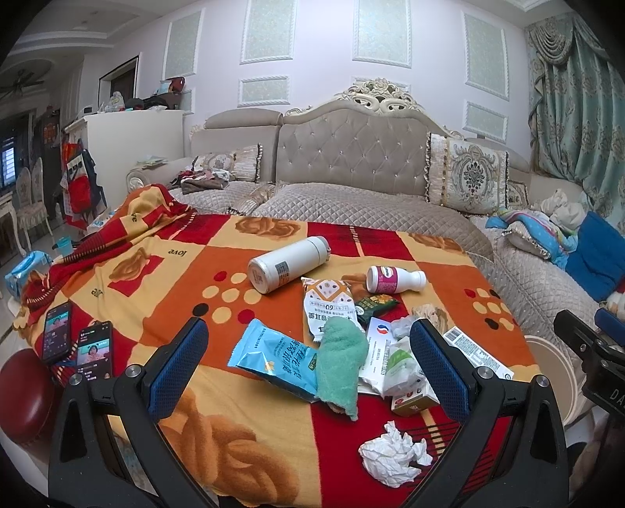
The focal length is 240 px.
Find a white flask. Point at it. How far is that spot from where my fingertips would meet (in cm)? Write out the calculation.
Where the fingertips would meet: pixel (308, 318), depth ≈ 13.1 cm
White flask: pixel (383, 279), depth ≈ 40.2 cm
Forward = object depth − fingertip depth = 40.2 − 13.1 = 27.1 cm
Right of the fingertips ≈ 12.8 cm
Down from the fingertips ≈ 0.7 cm
Straight-line distance = √(forward² + right² + down²) = √(27.1² + 12.8² + 0.7²) = 30.0 cm
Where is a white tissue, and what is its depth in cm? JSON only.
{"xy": [387, 455], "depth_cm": 15.5}
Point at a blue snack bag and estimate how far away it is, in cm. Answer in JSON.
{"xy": [263, 351], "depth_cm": 22.4}
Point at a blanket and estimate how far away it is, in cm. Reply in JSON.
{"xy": [159, 265], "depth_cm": 46.8}
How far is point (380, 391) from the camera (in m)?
0.24
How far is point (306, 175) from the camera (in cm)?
169.5
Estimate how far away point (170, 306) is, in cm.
36.1
